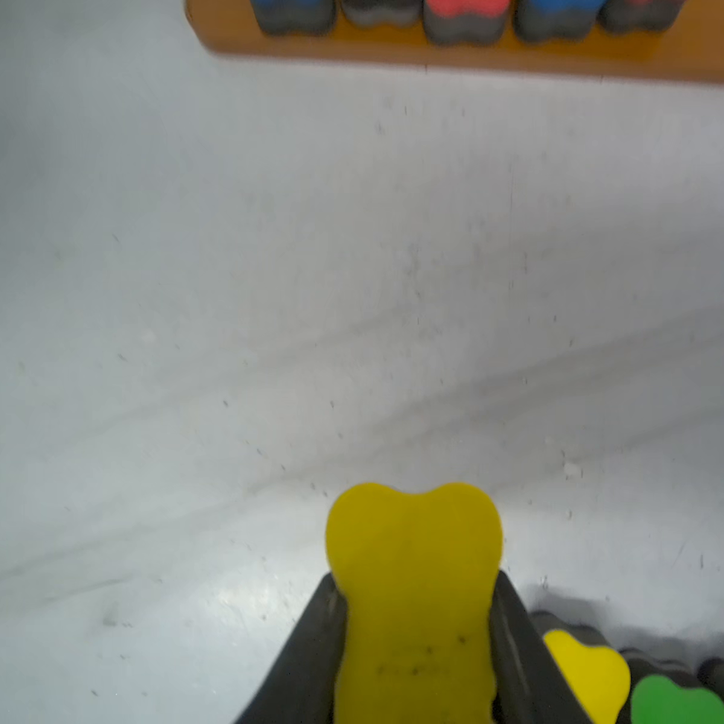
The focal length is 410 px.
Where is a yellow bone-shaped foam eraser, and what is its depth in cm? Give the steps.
Location: (412, 549)
Opposite edges: (347, 603), (490, 603)
Size in the image = 490 − 347 = 143 px
Actual size ≈ 2.9 cm
Depth = focal length × actual size / size in the image = 410 × 2.9 / 143 = 8.3 cm
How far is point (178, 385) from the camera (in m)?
0.189
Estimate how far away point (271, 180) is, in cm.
19.9
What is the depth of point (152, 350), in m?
0.190
